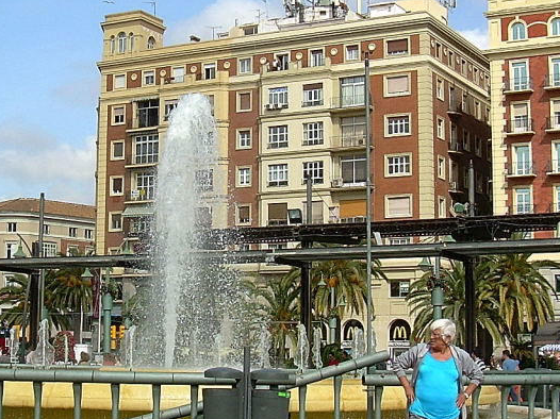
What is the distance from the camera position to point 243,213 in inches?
2903

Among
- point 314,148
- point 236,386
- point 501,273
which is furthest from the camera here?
point 314,148

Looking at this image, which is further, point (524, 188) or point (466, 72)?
point (466, 72)

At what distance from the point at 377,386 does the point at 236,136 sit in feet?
210

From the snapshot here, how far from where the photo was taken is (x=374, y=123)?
71.6 metres

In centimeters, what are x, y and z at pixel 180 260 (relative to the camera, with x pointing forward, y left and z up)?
(3124, 266, -136)

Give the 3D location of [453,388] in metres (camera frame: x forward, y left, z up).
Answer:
(9.72, -1.39, -1.45)

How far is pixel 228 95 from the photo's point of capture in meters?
76.4

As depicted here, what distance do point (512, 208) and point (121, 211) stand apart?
88.7 feet

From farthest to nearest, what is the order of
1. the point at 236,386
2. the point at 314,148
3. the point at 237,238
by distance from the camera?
the point at 314,148 → the point at 237,238 → the point at 236,386

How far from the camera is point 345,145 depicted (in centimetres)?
7065

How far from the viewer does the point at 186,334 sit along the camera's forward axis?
98.8 feet

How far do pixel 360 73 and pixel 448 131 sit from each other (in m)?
6.51

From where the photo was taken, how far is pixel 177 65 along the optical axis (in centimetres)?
7922

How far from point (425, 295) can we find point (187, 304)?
3288cm

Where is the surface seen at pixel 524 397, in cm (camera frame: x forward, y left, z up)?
(1959, -395, -305)

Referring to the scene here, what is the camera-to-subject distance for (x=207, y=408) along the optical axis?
1019cm

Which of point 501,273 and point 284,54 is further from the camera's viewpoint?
point 284,54

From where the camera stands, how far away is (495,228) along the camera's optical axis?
119 ft

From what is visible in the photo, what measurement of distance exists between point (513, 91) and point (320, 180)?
1241 cm

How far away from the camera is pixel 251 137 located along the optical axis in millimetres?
74759

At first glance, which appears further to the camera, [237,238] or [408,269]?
[408,269]

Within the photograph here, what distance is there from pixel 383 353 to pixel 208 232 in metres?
23.1
